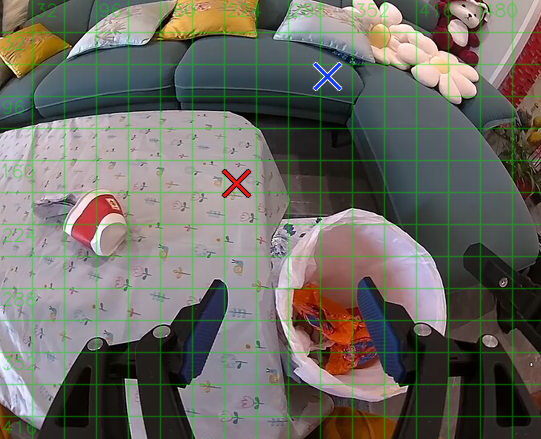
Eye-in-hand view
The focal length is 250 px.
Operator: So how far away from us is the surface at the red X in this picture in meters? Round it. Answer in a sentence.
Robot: It's 0.37 m away.
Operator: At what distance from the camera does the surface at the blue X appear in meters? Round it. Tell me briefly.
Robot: 0.80 m or so.
